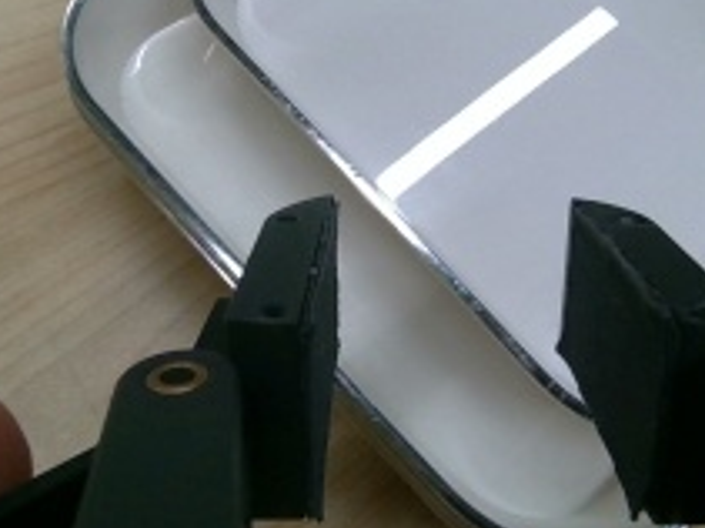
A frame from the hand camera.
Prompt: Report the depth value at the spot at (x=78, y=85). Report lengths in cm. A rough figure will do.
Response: 15

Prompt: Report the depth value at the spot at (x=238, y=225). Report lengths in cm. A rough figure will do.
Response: 15

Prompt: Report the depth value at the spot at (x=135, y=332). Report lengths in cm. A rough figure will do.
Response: 14

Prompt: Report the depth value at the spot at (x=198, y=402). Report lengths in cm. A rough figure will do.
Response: 7

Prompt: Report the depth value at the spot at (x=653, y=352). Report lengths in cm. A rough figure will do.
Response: 7

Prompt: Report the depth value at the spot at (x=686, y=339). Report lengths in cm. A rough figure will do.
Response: 7

